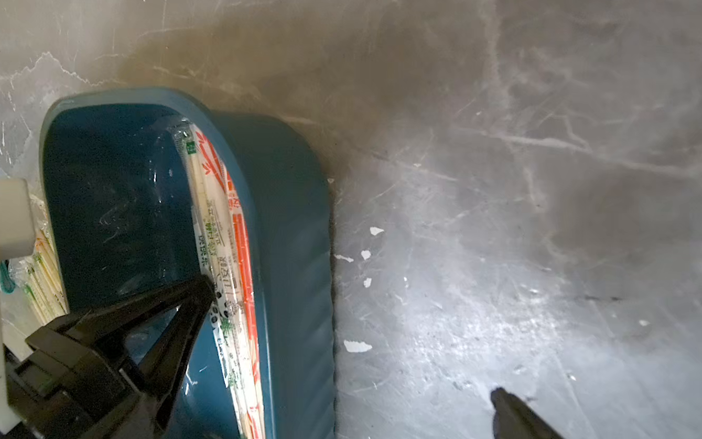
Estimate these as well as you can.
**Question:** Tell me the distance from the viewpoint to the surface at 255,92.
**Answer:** 7.1 in.

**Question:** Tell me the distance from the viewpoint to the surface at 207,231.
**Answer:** 7.8 in.

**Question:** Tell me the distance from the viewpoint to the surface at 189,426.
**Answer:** 10.2 in.

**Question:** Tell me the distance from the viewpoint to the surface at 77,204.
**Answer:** 8.0 in.

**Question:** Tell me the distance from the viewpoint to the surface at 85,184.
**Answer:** 8.0 in.

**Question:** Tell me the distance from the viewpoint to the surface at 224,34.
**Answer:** 7.1 in.

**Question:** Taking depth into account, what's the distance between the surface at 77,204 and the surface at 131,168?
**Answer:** 1.5 in.

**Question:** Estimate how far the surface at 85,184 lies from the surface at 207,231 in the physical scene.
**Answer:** 3.5 in.

